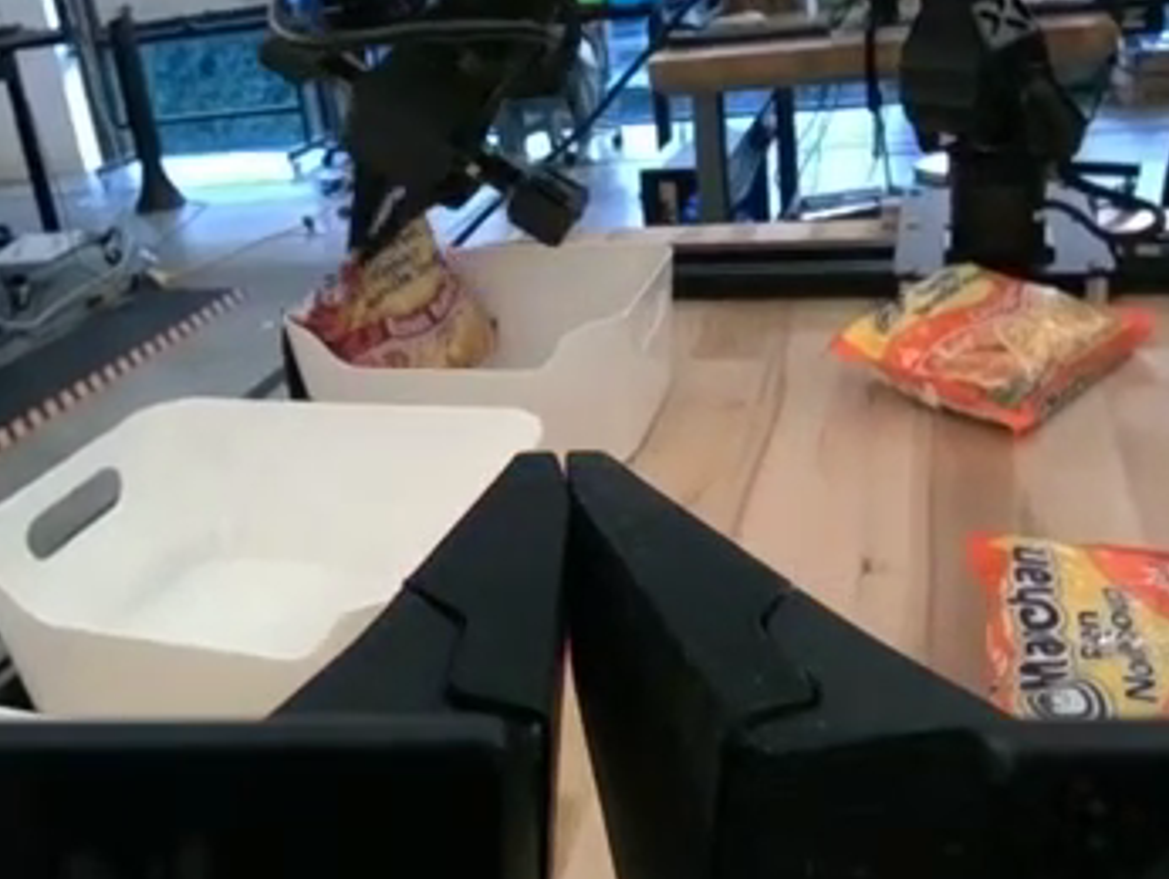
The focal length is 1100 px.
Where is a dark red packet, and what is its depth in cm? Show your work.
Position in the image: (400, 309)
Opposite edges: (348, 359), (464, 278)
Span in the image = √((464 − 348)² + (359 − 278)²) = 141 px
Real span ≈ 8.3 cm
Depth = focal length × real span ÷ span in the image = 1100 × 8.3 ÷ 141 = 64.8 cm
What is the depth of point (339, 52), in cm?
54.2
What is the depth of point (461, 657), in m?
0.07
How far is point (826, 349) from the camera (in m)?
0.67
